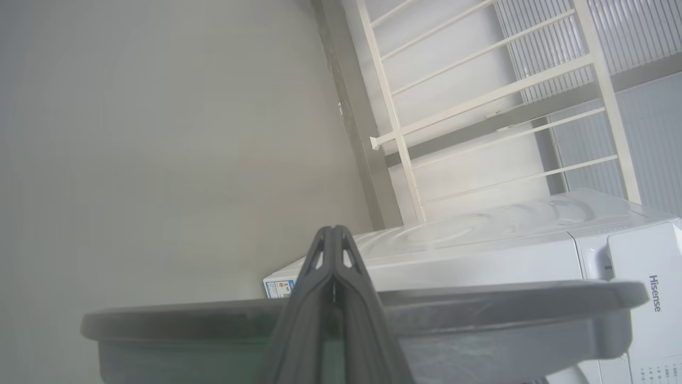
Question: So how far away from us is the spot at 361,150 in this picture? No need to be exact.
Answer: 115 centimetres.

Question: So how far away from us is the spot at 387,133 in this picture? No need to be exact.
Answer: 122 centimetres.

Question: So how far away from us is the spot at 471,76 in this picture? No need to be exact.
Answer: 96 centimetres.

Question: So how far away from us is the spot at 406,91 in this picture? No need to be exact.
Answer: 111 centimetres.

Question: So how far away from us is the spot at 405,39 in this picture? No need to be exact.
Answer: 106 centimetres.

